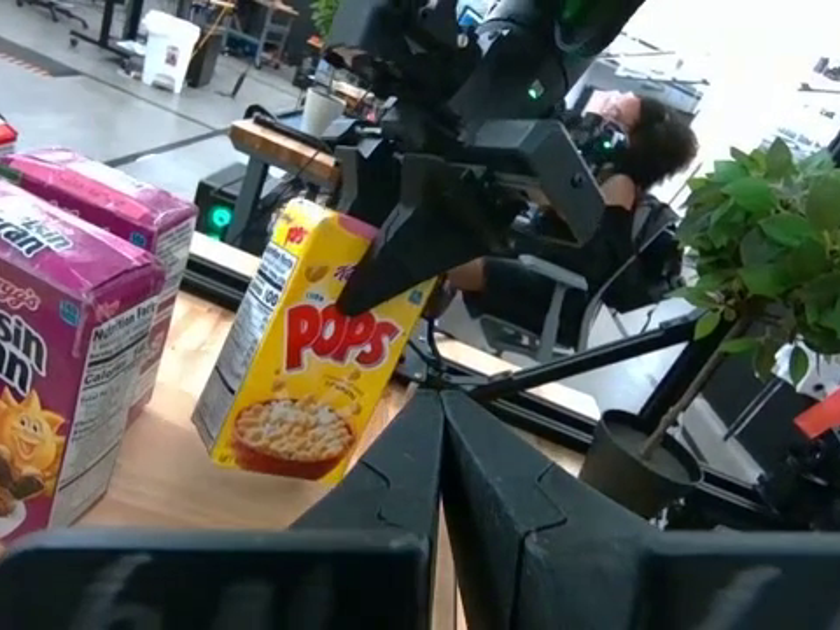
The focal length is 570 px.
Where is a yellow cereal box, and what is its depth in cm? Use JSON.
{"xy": [305, 366], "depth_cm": 27.0}
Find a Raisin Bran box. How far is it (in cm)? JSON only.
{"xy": [25, 291], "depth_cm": 17.5}
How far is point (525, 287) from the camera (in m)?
2.145
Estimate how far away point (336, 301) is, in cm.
26.6
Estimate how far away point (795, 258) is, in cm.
44.8
